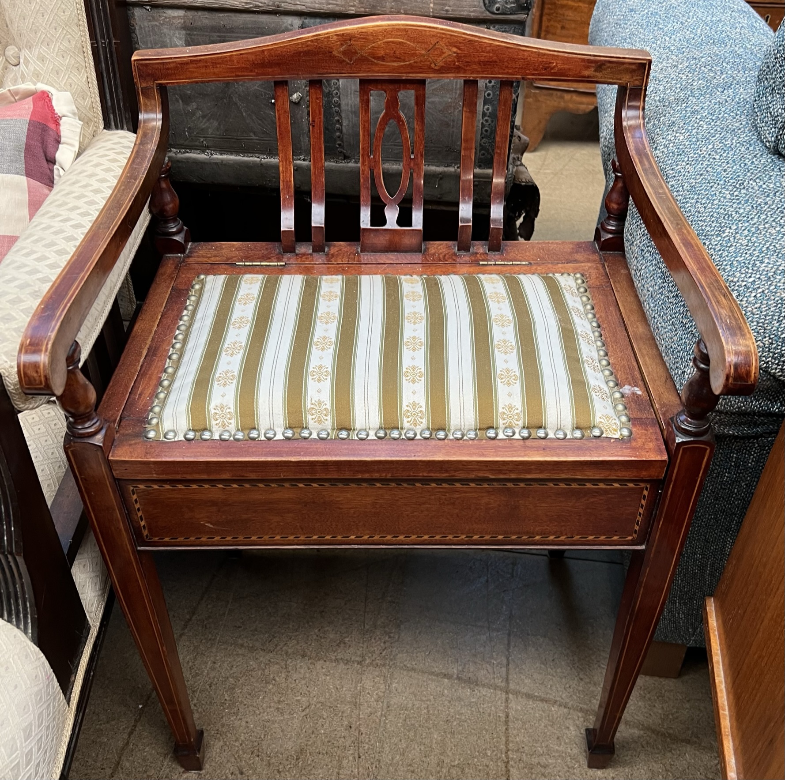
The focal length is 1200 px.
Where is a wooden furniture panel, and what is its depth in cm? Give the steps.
Position in the image: (392, 513)
Opposite edges: (130, 505), (647, 513)
Apparent size = √((647 - 130)² + (513 - 505)²) = 517 px
Actual size ≈ 44.1 cm
Depth = focal length × actual size / apparent size = 1200 × 44.1 / 517 = 102.4 cm
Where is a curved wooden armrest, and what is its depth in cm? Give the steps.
Position in the image: (92, 257)
Opposite edges: (28, 391), (165, 89)
Apparent size = √((165 - 28)² + (391 - 89)²) = 332 px
Actual size ≈ 26.6 cm
Depth = focal length × actual size / apparent size = 1200 × 26.6 / 332 = 96.1 cm
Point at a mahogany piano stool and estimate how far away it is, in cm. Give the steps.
Position in the image: (392, 352)
Opposite edges: (18, 363), (754, 346)
Apparent size = √((754 - 18)² + (363 - 346)²) = 736 px
Actual size ≈ 63.6 cm
Depth = focal length × actual size / apparent size = 1200 × 63.6 / 736 = 103.7 cm
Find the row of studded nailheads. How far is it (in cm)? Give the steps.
Position in the image: (385, 435)
Opposite edges: (149, 435), (624, 435)
Apparent size = 624 - 149 = 475 px
Actual size ≈ 39.3 cm
Depth = focal length × actual size / apparent size = 1200 × 39.3 / 475 = 99.3 cm
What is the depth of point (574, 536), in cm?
104.1
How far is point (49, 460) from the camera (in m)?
1.13
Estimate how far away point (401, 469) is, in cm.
99.0
